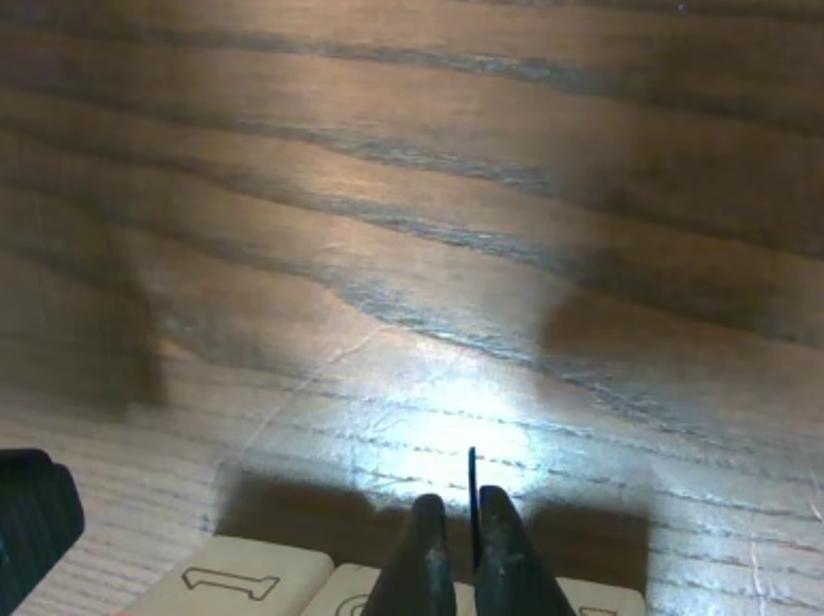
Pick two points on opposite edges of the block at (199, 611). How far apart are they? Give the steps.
True size ≈ 3.0 cm
Edges: (125, 611), (302, 611)
Apparent size = 302 − 125 = 177 px
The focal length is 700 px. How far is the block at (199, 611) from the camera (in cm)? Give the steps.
Depth = focal length × true size ÷ apparent size = 700 × 3.0 ÷ 177 = 11.9 cm
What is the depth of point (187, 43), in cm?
13.2
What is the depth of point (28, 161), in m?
0.147
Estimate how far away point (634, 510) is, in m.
0.122
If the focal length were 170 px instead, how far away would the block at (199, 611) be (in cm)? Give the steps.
Depth = focal length × true size ÷ apparent size = 170 × 3.0 ÷ 177 = 2.9 cm
